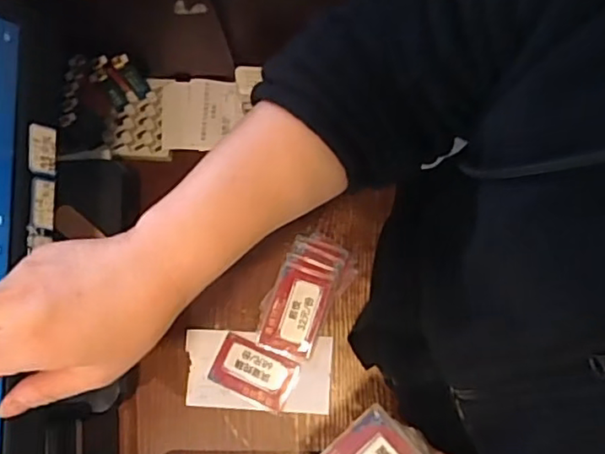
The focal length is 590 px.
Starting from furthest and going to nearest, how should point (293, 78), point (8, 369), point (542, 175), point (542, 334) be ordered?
point (293, 78), point (8, 369), point (542, 334), point (542, 175)

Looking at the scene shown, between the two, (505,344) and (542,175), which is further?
(505,344)

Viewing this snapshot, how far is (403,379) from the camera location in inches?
19.11

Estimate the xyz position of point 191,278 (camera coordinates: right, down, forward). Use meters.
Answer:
(-0.064, 0.030, 0.340)

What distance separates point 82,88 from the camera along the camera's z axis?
0.629 metres

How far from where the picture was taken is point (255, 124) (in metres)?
0.354

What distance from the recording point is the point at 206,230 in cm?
34.0

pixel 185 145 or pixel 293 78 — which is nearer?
pixel 293 78

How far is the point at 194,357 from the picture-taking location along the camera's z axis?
2.068ft

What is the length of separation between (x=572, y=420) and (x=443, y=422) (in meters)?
0.209

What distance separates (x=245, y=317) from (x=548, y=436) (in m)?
0.404

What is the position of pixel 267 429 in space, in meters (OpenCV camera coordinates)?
(-0.037, 0.211, 0.620)

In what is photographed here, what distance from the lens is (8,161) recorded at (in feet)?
1.391

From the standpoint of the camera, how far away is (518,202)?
0.264m

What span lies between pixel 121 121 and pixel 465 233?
0.490 metres

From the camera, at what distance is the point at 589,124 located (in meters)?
0.227

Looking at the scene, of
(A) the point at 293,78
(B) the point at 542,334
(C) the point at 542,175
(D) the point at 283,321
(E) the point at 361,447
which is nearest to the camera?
(C) the point at 542,175

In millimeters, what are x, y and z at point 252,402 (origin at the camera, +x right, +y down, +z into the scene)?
(-52, 184, 626)

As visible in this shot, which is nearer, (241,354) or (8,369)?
(8,369)

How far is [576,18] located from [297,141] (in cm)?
16.4

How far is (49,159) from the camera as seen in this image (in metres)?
0.448

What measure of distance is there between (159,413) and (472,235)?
0.430 meters

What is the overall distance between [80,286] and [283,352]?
34.1 centimetres
